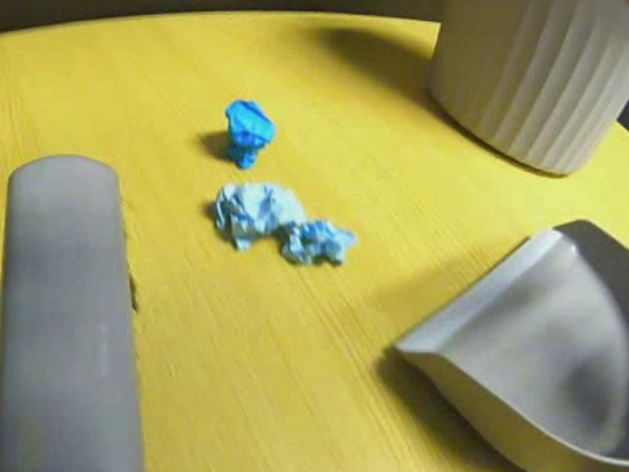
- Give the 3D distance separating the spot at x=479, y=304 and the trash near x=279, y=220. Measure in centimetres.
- approx. 13.9 cm
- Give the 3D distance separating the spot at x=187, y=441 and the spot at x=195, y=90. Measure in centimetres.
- approx. 31.4 cm
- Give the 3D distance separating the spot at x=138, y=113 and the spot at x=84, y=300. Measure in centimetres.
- approx. 28.7 cm
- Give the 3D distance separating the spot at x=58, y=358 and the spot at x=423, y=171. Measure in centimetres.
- approx. 35.9 cm
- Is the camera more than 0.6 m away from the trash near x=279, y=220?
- no
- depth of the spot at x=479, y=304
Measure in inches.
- approx. 12.6 in
